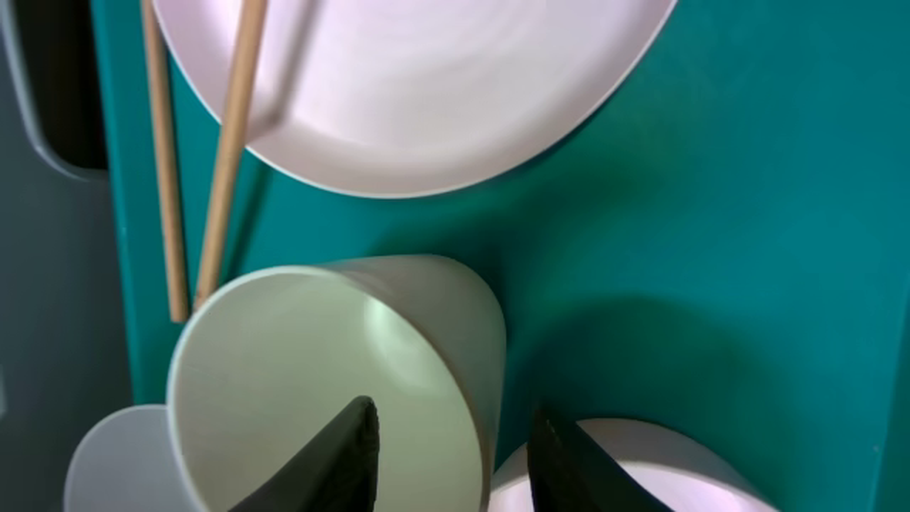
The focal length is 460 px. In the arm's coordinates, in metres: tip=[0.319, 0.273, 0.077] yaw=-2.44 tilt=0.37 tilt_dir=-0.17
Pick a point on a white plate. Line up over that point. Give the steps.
White plate: at (418, 91)
Spot straight below the gripper: (493, 338)
Error right in the image ≈ -0.031 m
Error up in the image ≈ 0.081 m
Image right, in the arm's axes = (cos(yaw), sin(yaw)) = (cos(-2.44), sin(-2.44)) = (-0.764, -0.645)
Image up, in the arm's axes = (-sin(yaw), cos(yaw)) = (0.645, -0.764)
Move = error right × image right + error up × image up = -0.031 × (-0.764, -0.645) + 0.081 × (0.645, -0.764) = (0.076, -0.042) m
New position = tip + move = (0.319, 0.273) + (0.076, -0.042) = (0.395, 0.231) m
Distance to move = √(0.076² + (-0.042)²) = 0.087 m
Lined up before the move (within 0.02 m)? 0.087 ≥ 0.02, so no
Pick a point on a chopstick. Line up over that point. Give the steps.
Chopstick: at (232, 141)
Spot straight below the gripper: (493, 338)
Error right in the image ≈ -0.092 m
Error up in the image ≈ 0.063 m
Image right, in the arm's axes = (cos(yaw), sin(yaw)) = (cos(-2.44), sin(-2.44)) = (-0.764, -0.645)
Image up, in the arm's axes = (-sin(yaw), cos(yaw)) = (0.645, -0.764)
Move = error right × image right + error up × image up = -0.092 × (-0.764, -0.645) + 0.063 × (0.645, -0.764) = (0.111, 0.011) m
New position = tip + move = (0.319, 0.273) + (0.111, 0.011) = (0.430, 0.284) m
Distance to move = √(0.111² + 0.011²) = 0.112 m
Lined up before the move (within 0.02 m)? 0.112 ≥ 0.02, so no
